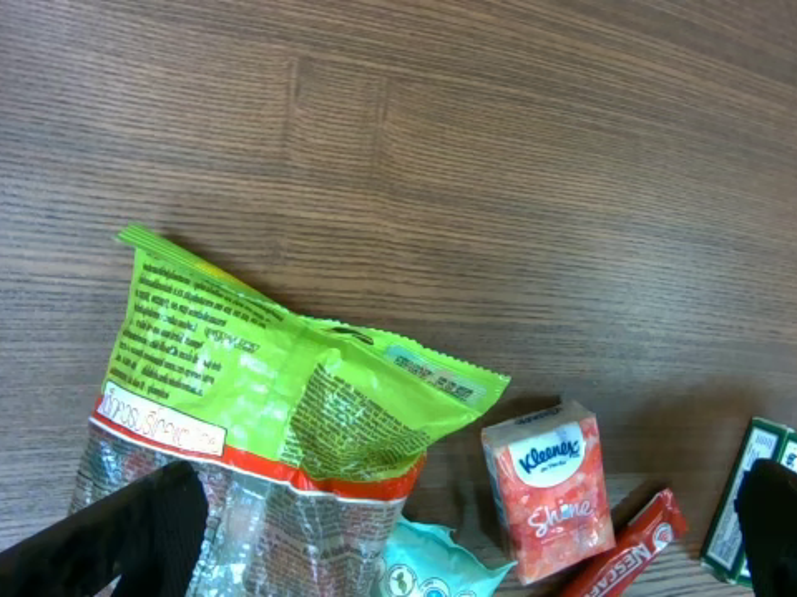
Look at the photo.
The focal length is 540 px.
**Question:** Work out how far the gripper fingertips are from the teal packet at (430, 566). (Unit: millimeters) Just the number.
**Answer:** 161

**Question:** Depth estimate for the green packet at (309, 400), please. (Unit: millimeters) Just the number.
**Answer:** 187

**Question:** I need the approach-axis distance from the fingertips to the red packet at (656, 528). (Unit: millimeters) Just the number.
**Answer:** 141

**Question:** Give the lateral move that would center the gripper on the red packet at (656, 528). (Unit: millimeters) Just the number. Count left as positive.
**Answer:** -101

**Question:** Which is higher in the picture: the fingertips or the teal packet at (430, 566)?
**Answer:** the fingertips

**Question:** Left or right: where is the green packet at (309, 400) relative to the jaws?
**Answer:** left

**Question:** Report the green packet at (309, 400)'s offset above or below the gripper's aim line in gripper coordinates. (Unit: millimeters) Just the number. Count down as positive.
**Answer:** 42

